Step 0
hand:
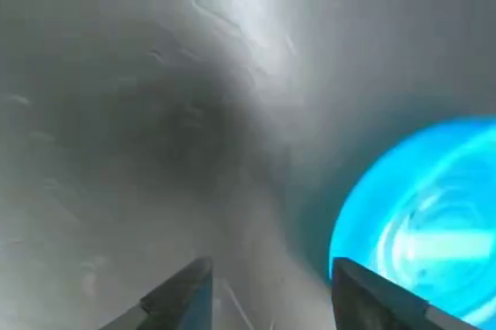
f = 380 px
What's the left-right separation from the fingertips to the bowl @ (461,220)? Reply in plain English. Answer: I'd say 0.073 m to the right.
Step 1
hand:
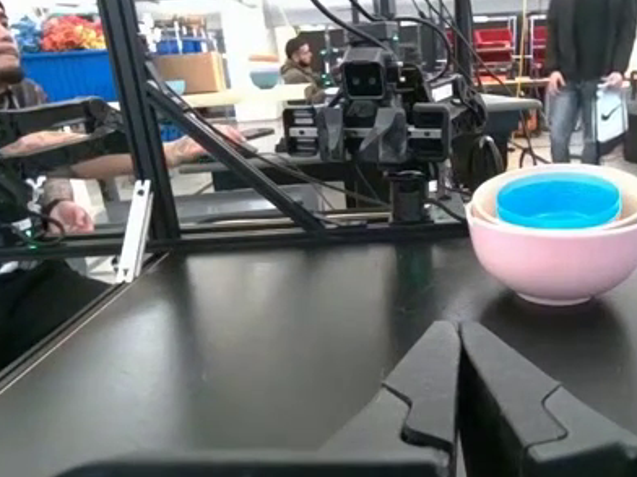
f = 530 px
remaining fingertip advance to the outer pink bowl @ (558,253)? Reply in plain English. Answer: The outer pink bowl @ (558,253): 0.333 m.
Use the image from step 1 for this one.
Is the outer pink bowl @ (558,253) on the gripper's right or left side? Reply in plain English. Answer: Right, judging by the image.
